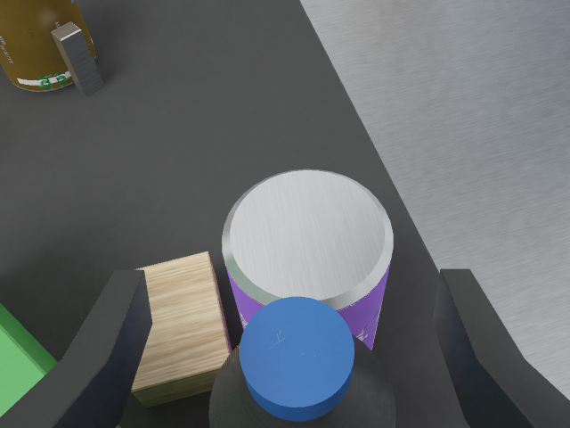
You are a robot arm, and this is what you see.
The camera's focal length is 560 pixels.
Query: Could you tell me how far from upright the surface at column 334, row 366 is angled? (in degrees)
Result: 90°
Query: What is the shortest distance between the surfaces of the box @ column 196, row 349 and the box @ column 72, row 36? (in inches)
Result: 7.4 inches
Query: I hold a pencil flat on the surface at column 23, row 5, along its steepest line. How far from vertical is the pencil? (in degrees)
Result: 0°
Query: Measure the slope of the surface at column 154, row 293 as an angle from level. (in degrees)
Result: 0°
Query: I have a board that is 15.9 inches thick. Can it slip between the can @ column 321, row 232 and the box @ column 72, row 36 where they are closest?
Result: no
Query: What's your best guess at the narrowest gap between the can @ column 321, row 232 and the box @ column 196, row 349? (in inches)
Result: 0.4 inches
